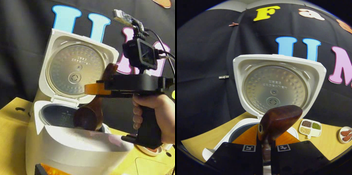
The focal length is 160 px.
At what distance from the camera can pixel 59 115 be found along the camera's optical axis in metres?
0.511

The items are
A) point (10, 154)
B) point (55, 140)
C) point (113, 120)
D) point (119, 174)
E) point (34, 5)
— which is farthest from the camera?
point (113, 120)

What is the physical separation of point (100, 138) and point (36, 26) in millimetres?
724

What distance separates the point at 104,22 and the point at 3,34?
0.581 meters

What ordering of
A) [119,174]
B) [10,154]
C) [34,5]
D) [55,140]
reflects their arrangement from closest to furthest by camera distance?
[55,140]
[10,154]
[119,174]
[34,5]

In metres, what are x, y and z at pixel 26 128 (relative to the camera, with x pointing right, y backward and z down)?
(-0.230, -0.556, 0.184)

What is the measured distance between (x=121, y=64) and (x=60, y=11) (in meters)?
0.453

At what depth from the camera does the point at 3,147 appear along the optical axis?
1.283 feet

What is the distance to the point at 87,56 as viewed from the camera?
1.672ft

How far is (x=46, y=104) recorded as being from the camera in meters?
0.498

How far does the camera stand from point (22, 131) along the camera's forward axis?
522mm

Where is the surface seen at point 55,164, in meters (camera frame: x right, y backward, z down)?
(-0.049, -0.278, 0.172)

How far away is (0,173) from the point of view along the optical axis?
0.950ft

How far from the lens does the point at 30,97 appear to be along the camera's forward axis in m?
0.859

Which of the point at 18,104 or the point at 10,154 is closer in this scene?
the point at 10,154

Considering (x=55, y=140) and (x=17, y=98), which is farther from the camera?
(x=17, y=98)

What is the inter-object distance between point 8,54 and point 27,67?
0.137m

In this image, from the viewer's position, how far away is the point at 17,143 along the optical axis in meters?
0.442

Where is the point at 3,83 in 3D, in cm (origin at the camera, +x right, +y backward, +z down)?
(-48.1, -80.4, -3.3)

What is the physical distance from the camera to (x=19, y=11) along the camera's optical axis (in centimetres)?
72.7

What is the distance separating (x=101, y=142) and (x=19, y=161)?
0.791 feet

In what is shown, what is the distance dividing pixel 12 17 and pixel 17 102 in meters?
0.545

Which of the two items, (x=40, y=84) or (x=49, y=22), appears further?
(x=49, y=22)
